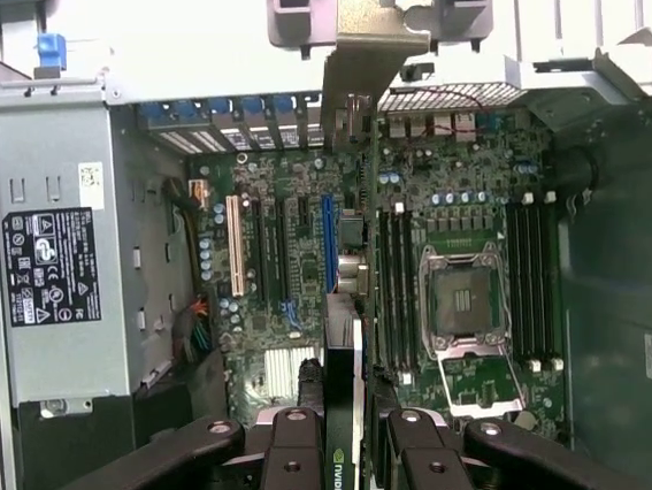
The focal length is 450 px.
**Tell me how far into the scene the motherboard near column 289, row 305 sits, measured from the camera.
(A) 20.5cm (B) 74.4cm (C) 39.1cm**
(C) 39.1cm

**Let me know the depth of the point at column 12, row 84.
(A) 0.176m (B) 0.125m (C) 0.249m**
(C) 0.249m

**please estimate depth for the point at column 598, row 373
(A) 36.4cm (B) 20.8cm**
(A) 36.4cm

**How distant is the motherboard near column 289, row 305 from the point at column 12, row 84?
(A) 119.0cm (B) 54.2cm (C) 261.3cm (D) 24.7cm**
(D) 24.7cm

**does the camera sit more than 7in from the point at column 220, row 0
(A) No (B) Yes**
(B) Yes

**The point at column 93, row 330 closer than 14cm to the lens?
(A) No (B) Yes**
(A) No

